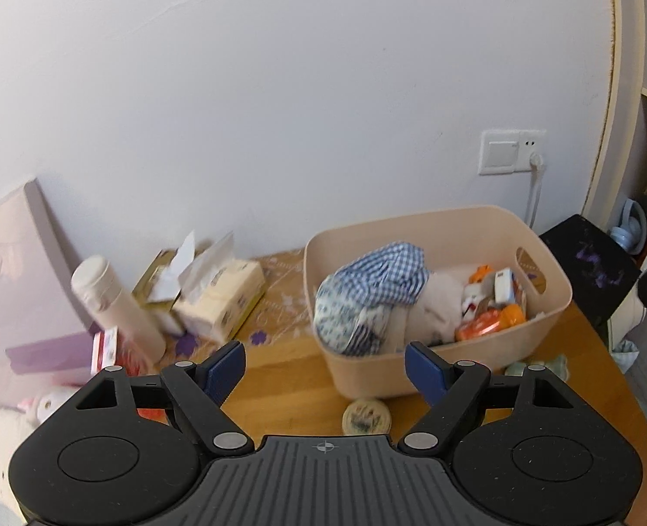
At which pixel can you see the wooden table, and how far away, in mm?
(284,384), 386 mm

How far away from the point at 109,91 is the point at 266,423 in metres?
0.501

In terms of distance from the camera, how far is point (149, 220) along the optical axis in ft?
1.610

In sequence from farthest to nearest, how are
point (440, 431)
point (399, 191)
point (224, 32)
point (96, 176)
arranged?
1. point (399, 191)
2. point (96, 176)
3. point (224, 32)
4. point (440, 431)

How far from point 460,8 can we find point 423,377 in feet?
1.697

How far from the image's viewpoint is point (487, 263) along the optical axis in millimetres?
458

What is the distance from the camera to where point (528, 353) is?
33.2 cm

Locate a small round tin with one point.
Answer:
[366, 417]

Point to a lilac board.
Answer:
(19, 267)

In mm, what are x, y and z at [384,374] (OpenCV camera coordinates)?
(57, 105, 290)

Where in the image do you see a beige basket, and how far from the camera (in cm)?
(376, 376), 29.2 cm

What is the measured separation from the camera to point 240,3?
0.312m

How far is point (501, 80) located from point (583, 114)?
0.881 feet

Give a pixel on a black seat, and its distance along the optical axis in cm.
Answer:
(592,263), 52.4 cm

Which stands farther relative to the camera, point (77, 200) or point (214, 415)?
point (77, 200)

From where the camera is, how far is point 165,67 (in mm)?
347

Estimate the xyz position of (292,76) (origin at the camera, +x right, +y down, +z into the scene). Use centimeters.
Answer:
(-4.3, -25.9, 39.5)

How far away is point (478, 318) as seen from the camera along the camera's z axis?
33.7 cm

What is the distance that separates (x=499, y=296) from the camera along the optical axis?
0.348 metres

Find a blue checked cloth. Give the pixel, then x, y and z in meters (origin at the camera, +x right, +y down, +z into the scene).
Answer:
[383, 267], at (0.061, 0.005, 0.323)

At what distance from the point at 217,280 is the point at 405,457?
1.366ft

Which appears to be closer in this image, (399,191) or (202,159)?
(202,159)

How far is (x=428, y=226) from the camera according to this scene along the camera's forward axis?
42.9cm
